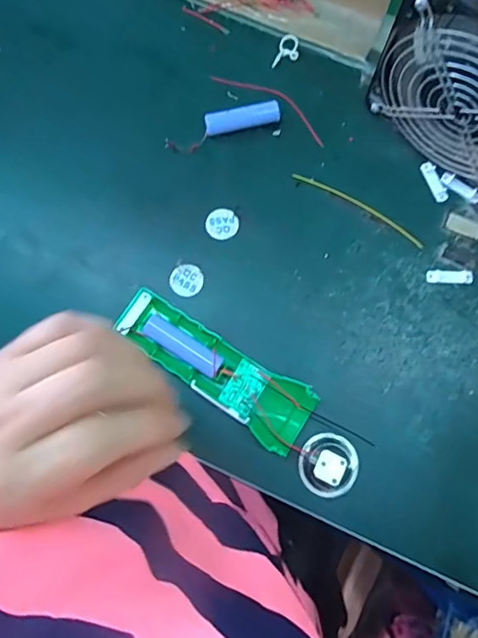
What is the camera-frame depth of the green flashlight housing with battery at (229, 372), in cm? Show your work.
Edge pixels: (118, 317), (303, 427)
Physical size across the view ≈ 16.6 cm
Apparent size = √((303 − 118)² + (427 − 317)²) = 215 px
Focal length ≈ 500 px
Depth = focal length × physical size / apparent size = 500 × 16.6 / 215 = 38.6 cm
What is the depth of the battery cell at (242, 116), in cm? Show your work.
Edge pixels: (204, 127), (280, 110)
Physical size across the view ≈ 6.9 cm
Apparent size = √((280 − 204)² + (127 − 110)²) = 78 px
Depth = focal length × physical size / apparent size = 500 × 6.9 / 78 = 44.2 cm
